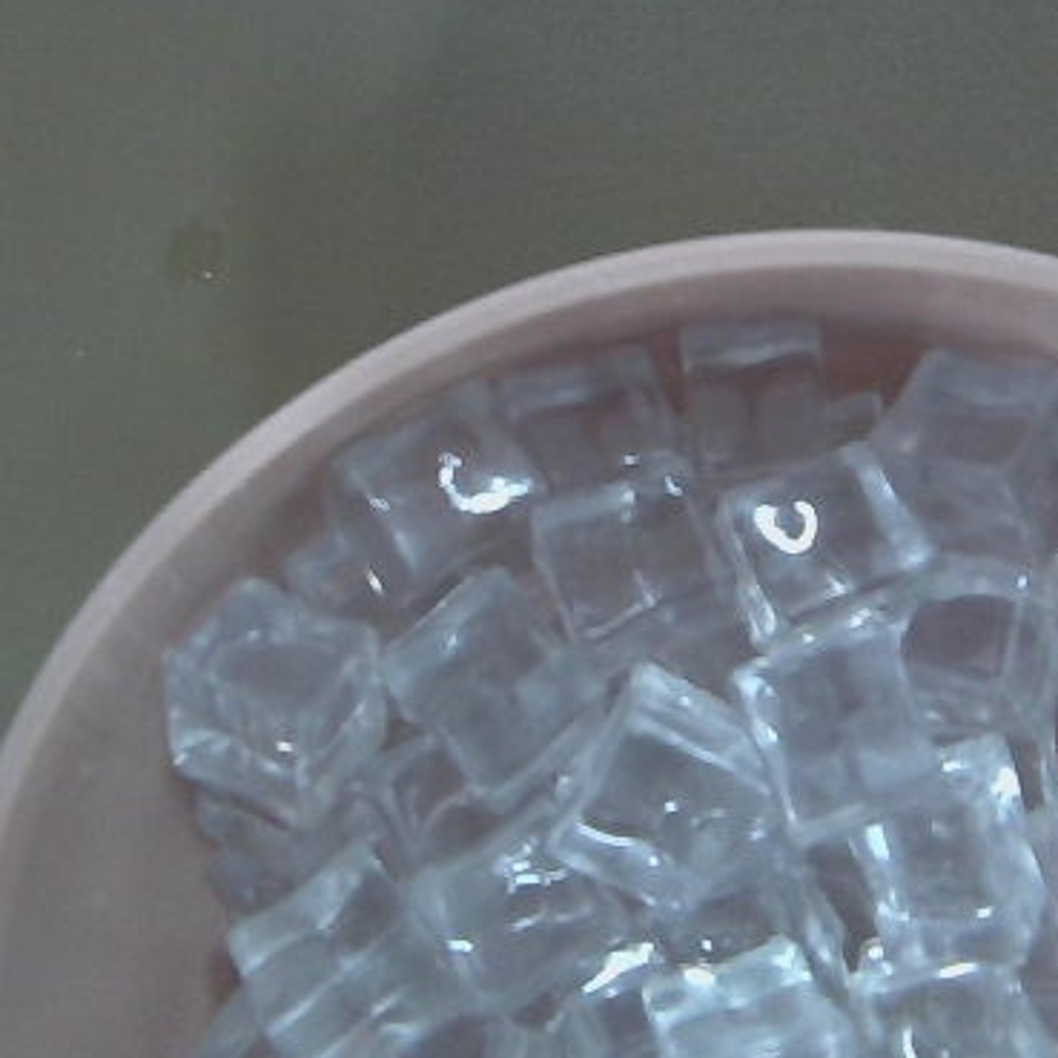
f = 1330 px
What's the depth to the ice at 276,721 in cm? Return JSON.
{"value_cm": 17.9}
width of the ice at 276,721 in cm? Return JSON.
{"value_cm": 3.1}
